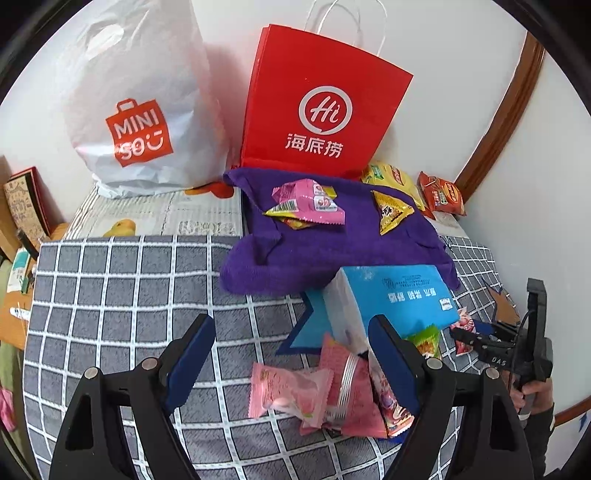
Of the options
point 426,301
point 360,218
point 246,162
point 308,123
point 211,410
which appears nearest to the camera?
point 211,410

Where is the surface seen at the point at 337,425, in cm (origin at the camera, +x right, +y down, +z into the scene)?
(3.8, 14.2, 14.9)

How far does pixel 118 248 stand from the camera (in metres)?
0.212

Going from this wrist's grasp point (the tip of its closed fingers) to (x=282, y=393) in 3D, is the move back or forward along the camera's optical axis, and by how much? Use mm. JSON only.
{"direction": "forward", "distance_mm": 25}

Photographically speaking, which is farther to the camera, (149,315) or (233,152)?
(233,152)

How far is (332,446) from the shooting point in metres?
0.149

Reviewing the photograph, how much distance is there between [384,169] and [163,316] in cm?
50.3

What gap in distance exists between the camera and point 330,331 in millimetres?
234

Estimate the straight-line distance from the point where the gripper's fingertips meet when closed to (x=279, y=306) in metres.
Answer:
0.109

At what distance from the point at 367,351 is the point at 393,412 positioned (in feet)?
0.214

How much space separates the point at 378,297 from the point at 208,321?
6.35 inches

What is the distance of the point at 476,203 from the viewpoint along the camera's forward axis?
1.820 feet

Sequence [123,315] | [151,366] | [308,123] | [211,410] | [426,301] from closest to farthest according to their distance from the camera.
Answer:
[151,366] → [211,410] → [123,315] → [426,301] → [308,123]

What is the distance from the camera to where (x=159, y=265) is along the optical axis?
22.4 centimetres

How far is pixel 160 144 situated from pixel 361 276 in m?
0.298

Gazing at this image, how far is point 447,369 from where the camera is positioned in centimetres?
6.2

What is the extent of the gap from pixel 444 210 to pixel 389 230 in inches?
13.23

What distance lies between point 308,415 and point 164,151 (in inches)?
13.40

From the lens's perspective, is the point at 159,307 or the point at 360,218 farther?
the point at 360,218

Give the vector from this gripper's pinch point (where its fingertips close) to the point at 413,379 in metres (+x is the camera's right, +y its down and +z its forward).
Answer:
(0.043, 0.008, -0.068)

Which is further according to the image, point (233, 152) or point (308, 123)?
point (233, 152)

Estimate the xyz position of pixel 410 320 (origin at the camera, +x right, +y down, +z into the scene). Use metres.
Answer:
(0.118, 0.063, 0.197)

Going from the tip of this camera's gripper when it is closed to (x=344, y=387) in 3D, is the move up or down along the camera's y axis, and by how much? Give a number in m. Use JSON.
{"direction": "down", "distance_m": 0.070}

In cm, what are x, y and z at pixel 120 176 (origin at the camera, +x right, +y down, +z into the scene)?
(-25.5, -12.0, 25.2)

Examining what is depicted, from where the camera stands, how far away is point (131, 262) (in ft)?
0.697

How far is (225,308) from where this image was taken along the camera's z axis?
0.731 ft

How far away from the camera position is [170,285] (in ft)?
0.707
